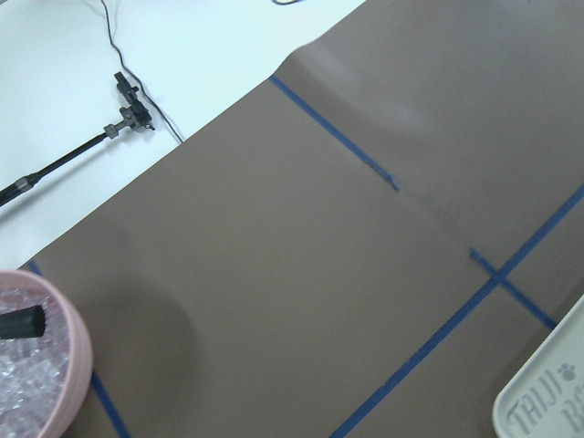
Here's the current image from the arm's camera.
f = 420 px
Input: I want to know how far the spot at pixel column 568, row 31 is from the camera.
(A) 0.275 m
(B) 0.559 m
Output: (B)
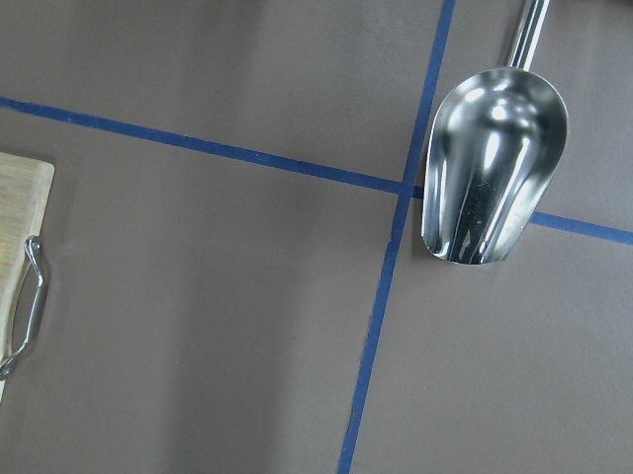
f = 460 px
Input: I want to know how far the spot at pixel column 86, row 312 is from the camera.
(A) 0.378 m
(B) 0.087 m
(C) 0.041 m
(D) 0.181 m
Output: (A)
